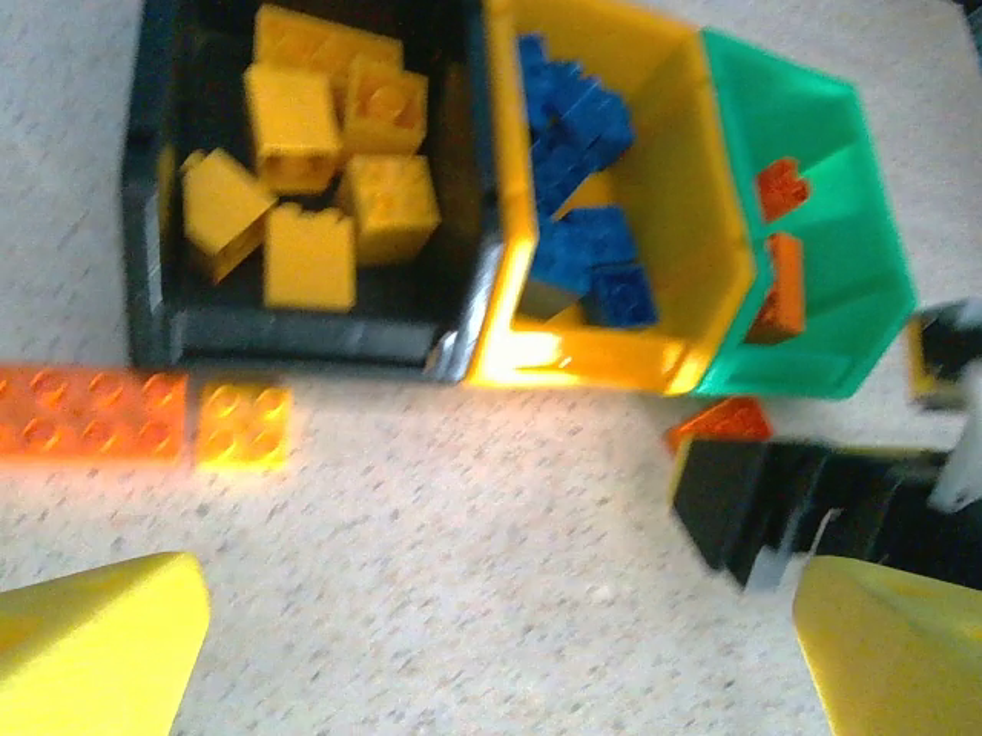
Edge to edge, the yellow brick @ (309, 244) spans 32 mm.
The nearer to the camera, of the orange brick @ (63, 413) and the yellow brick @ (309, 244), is the orange brick.
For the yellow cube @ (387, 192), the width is 35 mm.
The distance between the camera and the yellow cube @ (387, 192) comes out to 242 mm.
